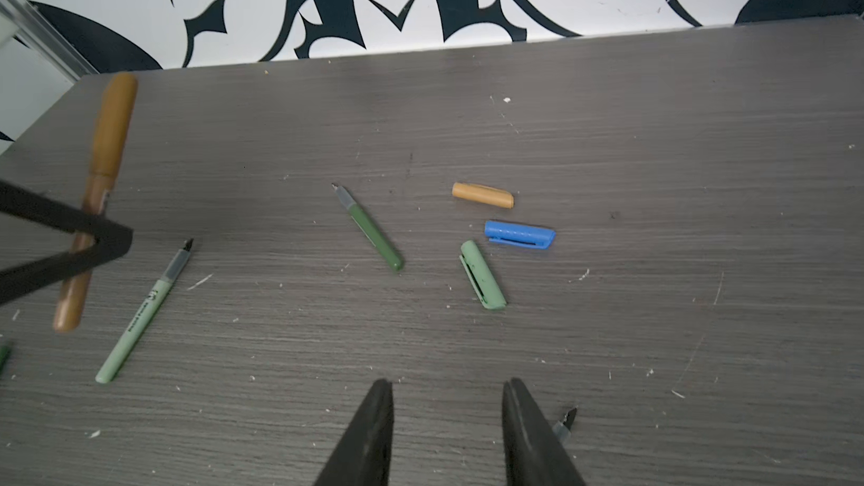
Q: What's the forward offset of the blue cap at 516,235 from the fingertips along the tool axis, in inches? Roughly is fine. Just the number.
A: 8
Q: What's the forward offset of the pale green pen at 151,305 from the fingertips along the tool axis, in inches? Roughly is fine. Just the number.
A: 7
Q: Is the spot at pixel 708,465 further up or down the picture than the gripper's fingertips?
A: down
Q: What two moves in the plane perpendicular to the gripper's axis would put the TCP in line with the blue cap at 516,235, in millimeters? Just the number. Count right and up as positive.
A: +59, -77
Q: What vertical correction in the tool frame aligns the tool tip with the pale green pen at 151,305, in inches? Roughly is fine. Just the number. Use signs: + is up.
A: -5
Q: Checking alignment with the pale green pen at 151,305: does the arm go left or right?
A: left
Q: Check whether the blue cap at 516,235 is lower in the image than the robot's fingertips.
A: no
